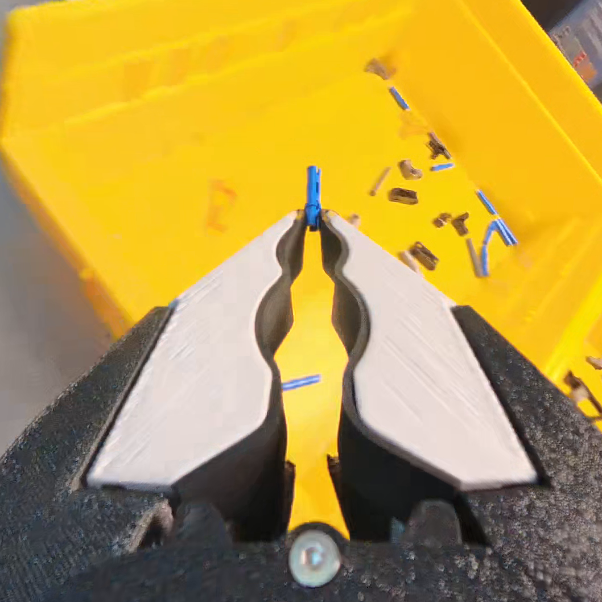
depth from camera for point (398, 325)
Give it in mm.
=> 91 millimetres.
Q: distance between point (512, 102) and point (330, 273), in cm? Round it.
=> ~26 centimetres
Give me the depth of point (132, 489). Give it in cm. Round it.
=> Approximately 7 centimetres.
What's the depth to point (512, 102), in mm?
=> That's 300 millimetres.
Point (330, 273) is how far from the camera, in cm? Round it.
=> 13 centimetres or so.
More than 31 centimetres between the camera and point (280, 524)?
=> No.
